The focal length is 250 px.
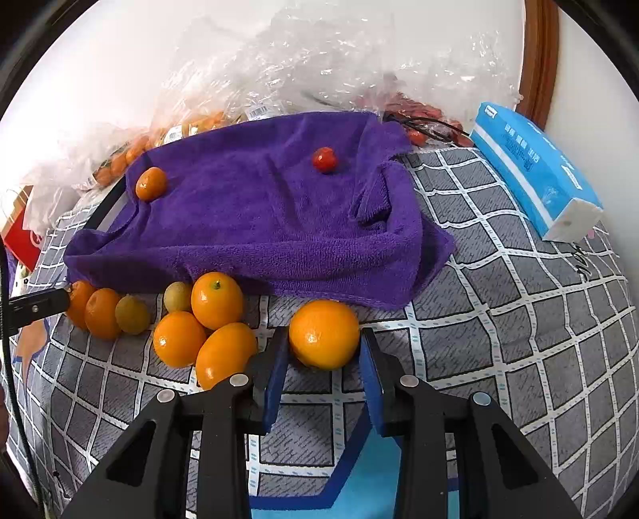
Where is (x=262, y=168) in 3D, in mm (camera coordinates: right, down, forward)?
(-60, -100, 220)

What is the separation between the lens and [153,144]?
0.326m

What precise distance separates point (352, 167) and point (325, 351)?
0.168m

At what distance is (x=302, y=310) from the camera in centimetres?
11.3

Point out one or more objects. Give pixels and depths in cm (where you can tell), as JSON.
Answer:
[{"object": "red box", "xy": [19, 235]}, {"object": "blue tissue pack", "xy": [534, 179]}, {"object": "separate orange", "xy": [324, 333], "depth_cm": 10.3}]

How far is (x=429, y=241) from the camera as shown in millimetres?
143

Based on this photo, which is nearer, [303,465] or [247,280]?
[303,465]

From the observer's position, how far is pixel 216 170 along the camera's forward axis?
24.1 cm

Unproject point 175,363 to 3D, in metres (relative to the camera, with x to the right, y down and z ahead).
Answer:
(-0.082, 0.051, 0.111)

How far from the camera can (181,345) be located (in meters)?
0.111

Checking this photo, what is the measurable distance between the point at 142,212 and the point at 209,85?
23.0 centimetres

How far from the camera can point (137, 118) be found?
0.327 m

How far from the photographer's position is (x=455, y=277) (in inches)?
5.42

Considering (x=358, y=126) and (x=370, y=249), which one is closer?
(x=370, y=249)

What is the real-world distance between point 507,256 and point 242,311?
17.3cm

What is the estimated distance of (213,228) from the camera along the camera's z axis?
18.3cm

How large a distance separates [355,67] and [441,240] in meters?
0.217

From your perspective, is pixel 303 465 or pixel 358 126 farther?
pixel 358 126
